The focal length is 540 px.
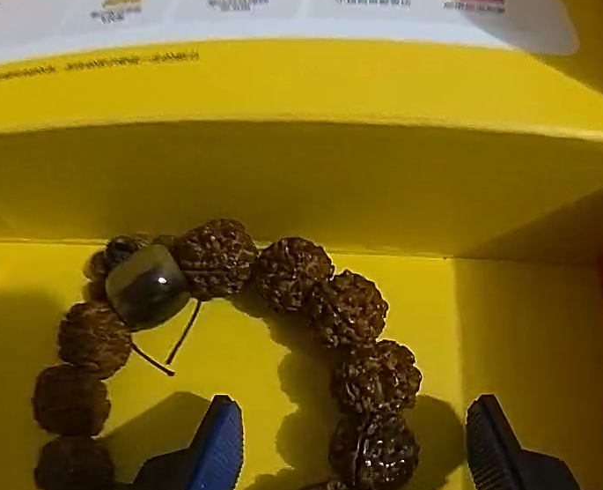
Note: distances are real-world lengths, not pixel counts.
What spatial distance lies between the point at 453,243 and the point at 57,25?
0.13m

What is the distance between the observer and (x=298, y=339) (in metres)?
0.14

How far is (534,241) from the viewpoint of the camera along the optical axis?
5.25 inches

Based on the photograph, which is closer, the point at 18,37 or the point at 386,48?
the point at 386,48

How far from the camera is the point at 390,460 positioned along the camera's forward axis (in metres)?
0.11

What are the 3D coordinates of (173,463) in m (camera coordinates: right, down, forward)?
(-0.023, 0.038, 0.090)

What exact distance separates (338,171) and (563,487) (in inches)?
3.16

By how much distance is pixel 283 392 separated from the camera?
133 mm

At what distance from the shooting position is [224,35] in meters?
0.13

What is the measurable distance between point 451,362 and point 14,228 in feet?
0.45

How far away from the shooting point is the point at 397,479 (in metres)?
0.10

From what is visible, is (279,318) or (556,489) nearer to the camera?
(556,489)

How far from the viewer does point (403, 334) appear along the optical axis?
137 mm

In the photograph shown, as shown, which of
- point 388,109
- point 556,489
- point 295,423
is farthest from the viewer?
point 295,423

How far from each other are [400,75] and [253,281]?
63mm

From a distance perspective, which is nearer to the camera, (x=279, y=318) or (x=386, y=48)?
(x=386, y=48)

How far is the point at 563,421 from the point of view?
122 mm

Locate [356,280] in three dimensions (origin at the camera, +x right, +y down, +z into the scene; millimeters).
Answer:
(13, 8, 127)

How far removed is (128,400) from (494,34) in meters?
0.13

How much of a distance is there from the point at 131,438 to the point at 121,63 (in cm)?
9.5

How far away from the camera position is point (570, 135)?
0.10m

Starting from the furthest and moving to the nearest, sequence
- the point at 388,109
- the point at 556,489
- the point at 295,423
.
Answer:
the point at 295,423 > the point at 388,109 > the point at 556,489

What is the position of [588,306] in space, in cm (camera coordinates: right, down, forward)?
(7.9, 1.6, 13.5)
